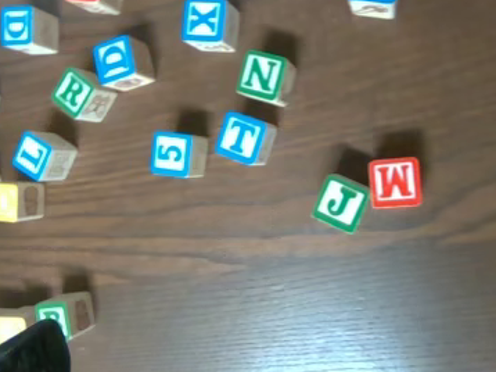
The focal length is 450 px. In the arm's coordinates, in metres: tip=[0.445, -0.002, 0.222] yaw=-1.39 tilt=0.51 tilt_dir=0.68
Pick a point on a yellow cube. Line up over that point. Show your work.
Yellow cube: at (14, 197)
Going straight down, the gripper lands at: (364, 236)
Offset right in the picture ≈ -0.274 m
Offset up in the picture ≈ 0.025 m
Picture right, in the arm's axes = (cos(yaw), sin(yaw)) = (cos(-1.39), sin(-1.39)) = (0.180, -0.984)
Picture up, in the arm's axes = (-sin(yaw), cos(yaw)) = (0.984, 0.180)
Move = offset right × picture right + offset up × picture up = -0.274 × (0.180, -0.984) + 0.025 × (0.984, 0.180) = (-0.025, 0.274) m
Target = tip + move = (0.445, -0.002) + (-0.025, 0.274) = (0.420, 0.272) m
Distance to move = √((-0.025)² + 0.274²) = 0.275 m
Already lined up (within 0.02 m)? 0.275 ≥ 0.02, so no
